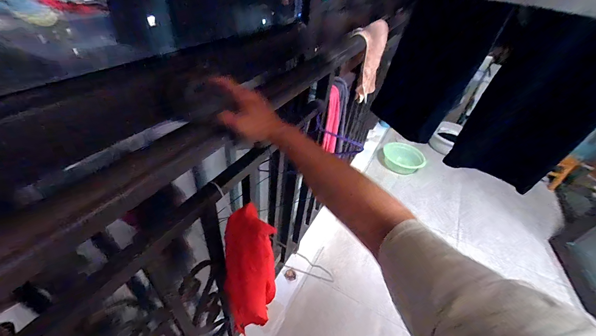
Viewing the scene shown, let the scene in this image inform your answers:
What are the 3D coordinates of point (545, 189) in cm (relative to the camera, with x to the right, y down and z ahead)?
(208.2, 18.0, 213.1)

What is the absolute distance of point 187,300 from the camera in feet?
3.038

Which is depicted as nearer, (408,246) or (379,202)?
(408,246)

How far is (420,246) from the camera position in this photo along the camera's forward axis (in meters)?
0.288

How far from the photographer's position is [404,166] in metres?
2.268

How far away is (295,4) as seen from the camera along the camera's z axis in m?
0.675

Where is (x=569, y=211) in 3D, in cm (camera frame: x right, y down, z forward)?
(211.6, 34.1, 197.2)

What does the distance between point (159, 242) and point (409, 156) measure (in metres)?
1.967

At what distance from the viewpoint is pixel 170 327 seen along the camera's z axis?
90.1 cm

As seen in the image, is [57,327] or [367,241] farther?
[57,327]

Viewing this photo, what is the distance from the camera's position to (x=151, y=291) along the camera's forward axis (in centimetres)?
91.2

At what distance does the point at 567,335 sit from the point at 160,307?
1.070m

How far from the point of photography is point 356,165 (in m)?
2.308

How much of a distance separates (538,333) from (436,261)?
3.72 inches

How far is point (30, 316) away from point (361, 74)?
4.403 feet

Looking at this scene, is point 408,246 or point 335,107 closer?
point 408,246

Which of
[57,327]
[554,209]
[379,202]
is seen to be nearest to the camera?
[379,202]

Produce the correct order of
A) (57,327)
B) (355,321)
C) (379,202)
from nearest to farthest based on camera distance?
1. (379,202)
2. (57,327)
3. (355,321)

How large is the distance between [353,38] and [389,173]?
5.314 ft

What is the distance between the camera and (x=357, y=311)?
1.284 metres

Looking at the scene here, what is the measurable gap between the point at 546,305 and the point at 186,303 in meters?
1.000

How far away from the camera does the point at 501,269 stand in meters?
2.141

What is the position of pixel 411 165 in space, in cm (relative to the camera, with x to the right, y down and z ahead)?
(99.8, -2.5, 222.6)
